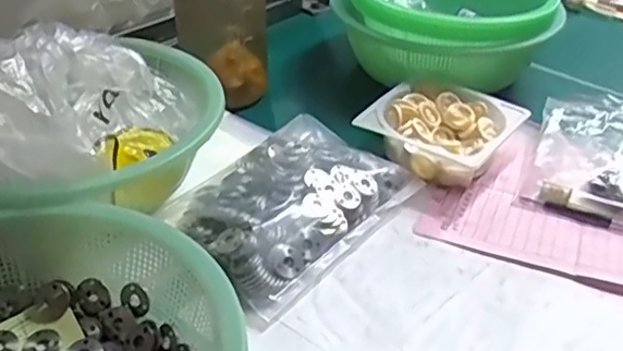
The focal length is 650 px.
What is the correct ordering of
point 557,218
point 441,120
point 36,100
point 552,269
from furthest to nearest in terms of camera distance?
point 441,120
point 557,218
point 552,269
point 36,100

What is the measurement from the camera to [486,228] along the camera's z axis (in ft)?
1.300

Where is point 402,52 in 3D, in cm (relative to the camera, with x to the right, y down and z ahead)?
(6.9, -9.3, 49.2)

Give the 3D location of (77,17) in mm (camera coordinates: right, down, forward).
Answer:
(-197, -133, 547)

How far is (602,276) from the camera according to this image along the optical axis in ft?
1.173

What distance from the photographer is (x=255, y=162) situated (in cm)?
41.9

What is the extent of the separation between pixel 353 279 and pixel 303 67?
0.301m

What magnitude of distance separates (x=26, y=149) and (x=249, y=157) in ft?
0.491

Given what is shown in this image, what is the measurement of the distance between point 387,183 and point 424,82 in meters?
0.124

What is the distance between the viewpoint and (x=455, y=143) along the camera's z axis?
0.439m

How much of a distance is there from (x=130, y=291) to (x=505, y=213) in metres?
0.234

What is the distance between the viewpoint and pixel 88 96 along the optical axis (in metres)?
0.385

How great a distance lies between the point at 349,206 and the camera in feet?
1.267

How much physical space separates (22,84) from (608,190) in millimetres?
340

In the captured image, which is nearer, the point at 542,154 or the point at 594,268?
the point at 594,268

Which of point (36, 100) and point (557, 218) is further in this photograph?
point (557, 218)

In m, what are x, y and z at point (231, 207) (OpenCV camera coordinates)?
(-0.047, 0.019, 0.384)

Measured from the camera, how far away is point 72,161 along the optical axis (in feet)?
1.043

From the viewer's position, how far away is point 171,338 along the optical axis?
0.301 meters

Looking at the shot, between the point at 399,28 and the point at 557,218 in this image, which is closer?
the point at 557,218

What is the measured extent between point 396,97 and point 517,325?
18.7cm

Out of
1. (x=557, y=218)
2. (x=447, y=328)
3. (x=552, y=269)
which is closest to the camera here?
(x=447, y=328)

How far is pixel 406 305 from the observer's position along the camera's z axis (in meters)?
0.346
